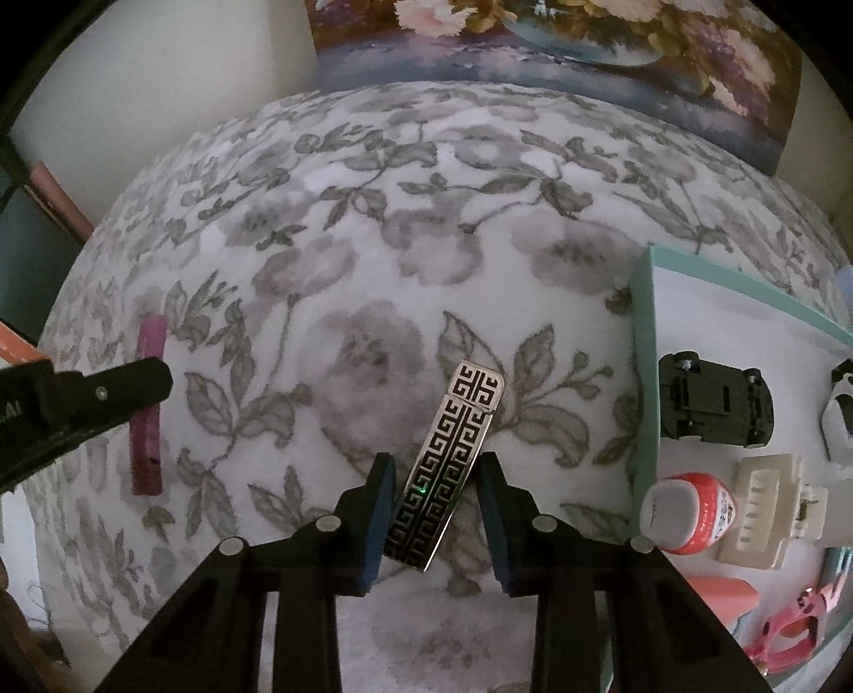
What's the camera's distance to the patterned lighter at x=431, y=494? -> 11.9 centimeters
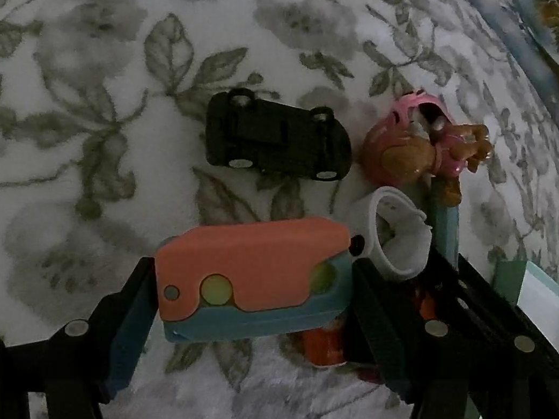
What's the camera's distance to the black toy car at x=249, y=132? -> 13.9 centimeters
